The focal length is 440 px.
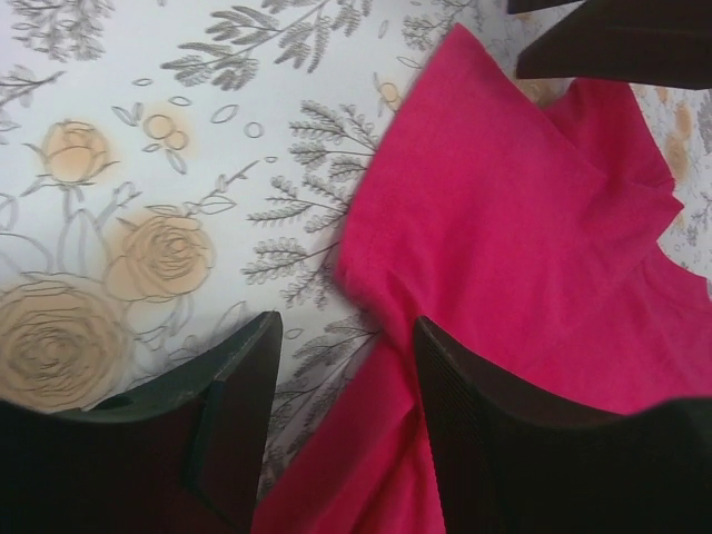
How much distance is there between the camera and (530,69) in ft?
0.65

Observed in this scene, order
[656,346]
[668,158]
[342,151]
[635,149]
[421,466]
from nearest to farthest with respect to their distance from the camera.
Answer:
[421,466] → [342,151] → [635,149] → [656,346] → [668,158]

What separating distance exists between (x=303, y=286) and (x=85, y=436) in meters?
0.12

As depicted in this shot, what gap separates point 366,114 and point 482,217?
0.237ft

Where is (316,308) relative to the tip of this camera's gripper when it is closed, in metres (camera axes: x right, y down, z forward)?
(-0.010, -0.004, 0.014)

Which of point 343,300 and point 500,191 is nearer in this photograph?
point 343,300

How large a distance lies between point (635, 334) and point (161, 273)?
0.28 m

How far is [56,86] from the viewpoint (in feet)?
0.41

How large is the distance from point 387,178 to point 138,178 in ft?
0.31

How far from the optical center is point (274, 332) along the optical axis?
13.9 cm

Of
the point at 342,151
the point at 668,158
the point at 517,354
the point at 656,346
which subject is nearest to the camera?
the point at 342,151

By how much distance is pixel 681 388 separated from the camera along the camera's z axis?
0.977ft

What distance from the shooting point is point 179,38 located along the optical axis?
5.76 inches

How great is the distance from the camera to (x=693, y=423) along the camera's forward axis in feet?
0.11

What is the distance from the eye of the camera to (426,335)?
0.401ft

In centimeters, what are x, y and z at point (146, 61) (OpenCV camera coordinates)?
(-6.5, -6.8, 14.0)

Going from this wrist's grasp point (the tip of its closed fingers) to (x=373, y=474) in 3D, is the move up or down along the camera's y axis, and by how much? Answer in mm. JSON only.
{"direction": "down", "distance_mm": 52}

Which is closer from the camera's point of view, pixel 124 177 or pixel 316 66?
pixel 124 177

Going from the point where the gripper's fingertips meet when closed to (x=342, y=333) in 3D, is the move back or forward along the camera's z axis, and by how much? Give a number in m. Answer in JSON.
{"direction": "forward", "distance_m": 0.019}

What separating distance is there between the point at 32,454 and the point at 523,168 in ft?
0.77

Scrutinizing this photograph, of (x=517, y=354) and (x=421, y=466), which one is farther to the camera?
(x=517, y=354)

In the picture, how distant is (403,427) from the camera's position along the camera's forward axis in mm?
158

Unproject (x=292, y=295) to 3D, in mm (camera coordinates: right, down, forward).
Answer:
(-20, 9, 159)

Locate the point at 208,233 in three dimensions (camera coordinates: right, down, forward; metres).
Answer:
(-0.046, -0.013, 0.145)

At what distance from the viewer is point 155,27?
14.2cm

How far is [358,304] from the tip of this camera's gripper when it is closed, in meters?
0.03

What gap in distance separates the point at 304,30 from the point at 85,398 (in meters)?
0.15
